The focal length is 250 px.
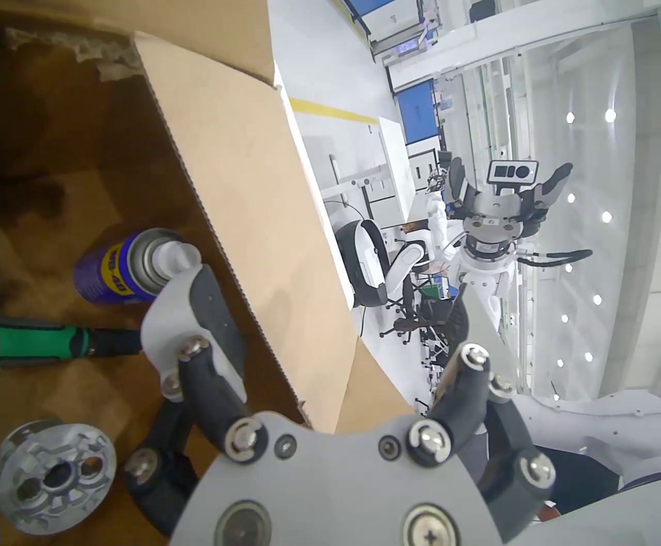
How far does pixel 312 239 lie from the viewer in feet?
0.60

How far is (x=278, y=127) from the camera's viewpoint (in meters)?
0.16

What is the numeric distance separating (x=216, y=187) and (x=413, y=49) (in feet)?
20.84

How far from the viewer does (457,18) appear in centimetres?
407.5

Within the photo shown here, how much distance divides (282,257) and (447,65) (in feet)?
20.25

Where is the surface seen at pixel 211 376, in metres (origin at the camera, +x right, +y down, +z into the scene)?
(-0.036, 0.029, 0.068)

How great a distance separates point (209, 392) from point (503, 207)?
37.2 centimetres

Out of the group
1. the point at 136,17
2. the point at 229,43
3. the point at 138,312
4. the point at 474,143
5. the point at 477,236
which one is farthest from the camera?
the point at 474,143

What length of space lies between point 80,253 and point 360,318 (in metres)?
2.28

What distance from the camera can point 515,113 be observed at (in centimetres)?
479.2

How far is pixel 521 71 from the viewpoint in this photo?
438.8 centimetres

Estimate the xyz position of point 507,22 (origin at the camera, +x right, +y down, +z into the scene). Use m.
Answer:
(2.848, -4.201, 3.670)

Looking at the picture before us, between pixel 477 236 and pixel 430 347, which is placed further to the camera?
pixel 430 347

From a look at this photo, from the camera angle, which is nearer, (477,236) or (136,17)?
(136,17)

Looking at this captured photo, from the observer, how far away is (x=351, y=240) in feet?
6.04

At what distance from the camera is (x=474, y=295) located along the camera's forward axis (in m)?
0.11

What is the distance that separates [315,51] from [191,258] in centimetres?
301.5

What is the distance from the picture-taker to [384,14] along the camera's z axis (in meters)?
3.60

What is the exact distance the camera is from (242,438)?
5.6 cm

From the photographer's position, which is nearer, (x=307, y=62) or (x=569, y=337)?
(x=307, y=62)

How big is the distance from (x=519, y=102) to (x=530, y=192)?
254.93 inches

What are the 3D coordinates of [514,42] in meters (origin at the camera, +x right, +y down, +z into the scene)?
(2.989, -3.899, 3.764)

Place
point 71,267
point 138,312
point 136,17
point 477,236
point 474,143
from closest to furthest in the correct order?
point 136,17
point 71,267
point 138,312
point 477,236
point 474,143
